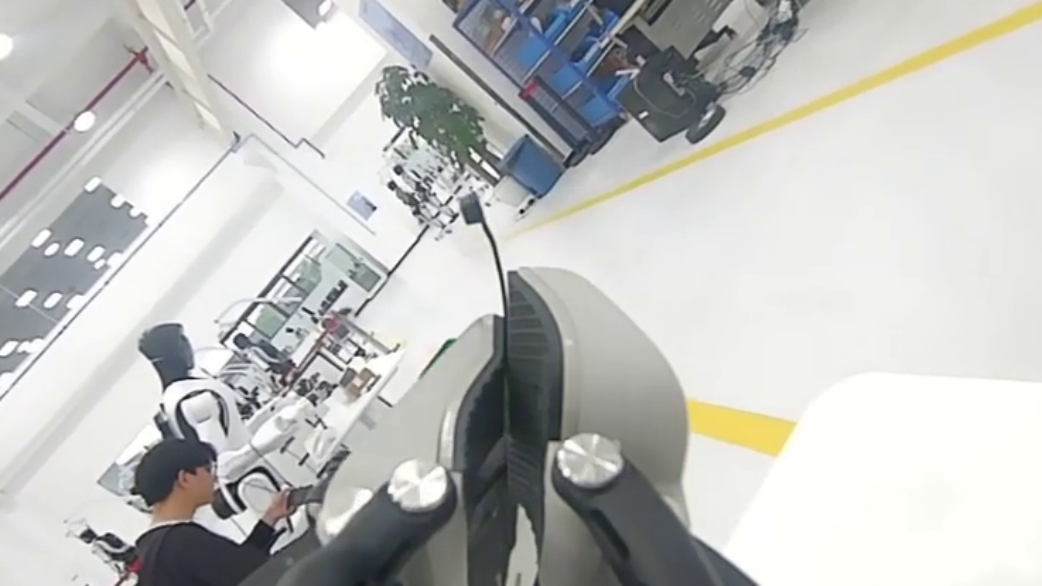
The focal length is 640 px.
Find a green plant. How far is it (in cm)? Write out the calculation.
Position in the image: (413, 101)
Endpoints: (381, 79), (489, 151)
Apparent span = √((489 − 381)² + (151 − 79)²) = 130 px
True span ≈ 110.9 cm
Distance = focal length × true span ÷ apparent span = 640 × 110.9 ÷ 130 = 546.0 cm
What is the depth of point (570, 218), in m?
4.551
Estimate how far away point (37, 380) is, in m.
6.464
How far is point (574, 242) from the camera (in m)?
4.103
